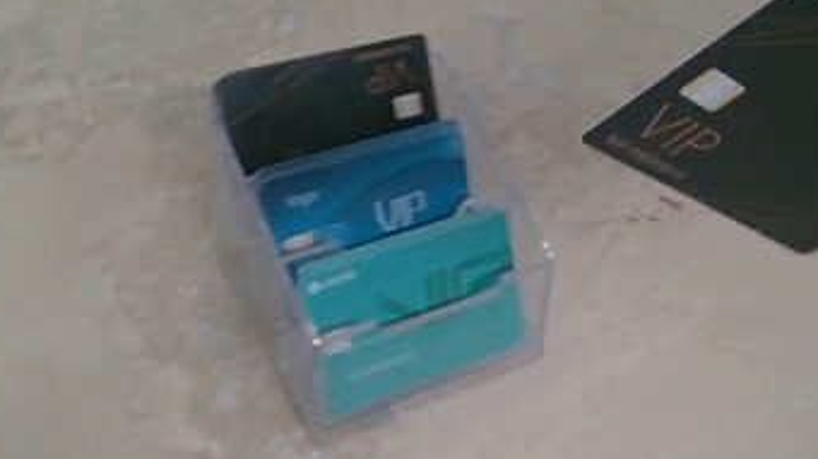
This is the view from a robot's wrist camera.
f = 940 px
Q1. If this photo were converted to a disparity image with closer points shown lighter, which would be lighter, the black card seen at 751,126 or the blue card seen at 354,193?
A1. the black card

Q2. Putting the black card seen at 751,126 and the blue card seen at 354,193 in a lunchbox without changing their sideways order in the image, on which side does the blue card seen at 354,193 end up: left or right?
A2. left

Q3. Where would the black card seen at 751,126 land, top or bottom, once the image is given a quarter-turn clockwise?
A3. bottom

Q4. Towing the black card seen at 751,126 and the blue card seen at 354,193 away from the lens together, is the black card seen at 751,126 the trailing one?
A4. yes

